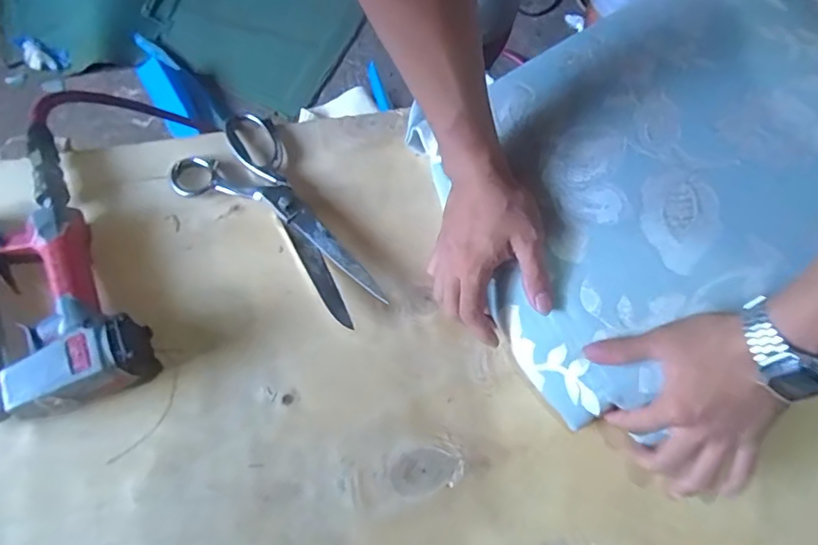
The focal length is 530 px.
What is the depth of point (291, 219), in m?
0.467
